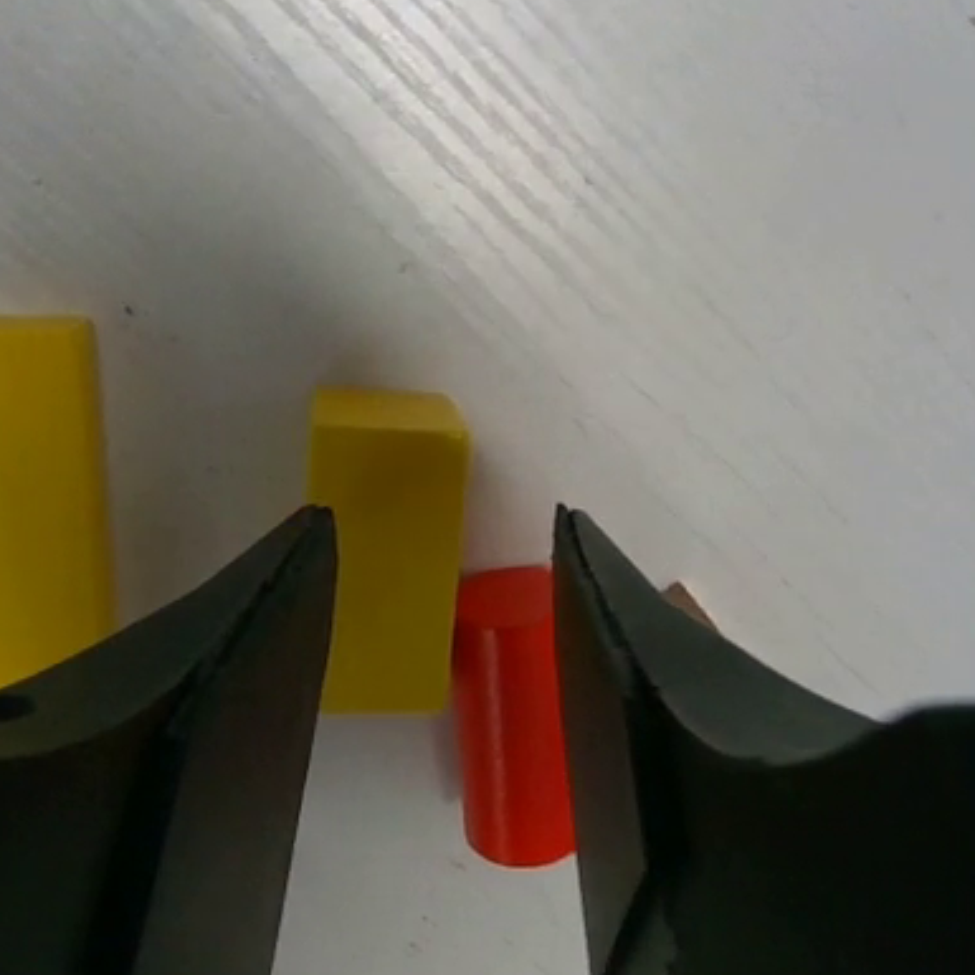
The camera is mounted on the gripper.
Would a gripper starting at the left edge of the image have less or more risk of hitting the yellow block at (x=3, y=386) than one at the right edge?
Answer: more
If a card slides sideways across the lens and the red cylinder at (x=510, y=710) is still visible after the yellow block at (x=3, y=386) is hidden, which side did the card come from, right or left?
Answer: left
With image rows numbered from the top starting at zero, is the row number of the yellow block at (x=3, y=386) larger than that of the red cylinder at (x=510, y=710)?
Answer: no
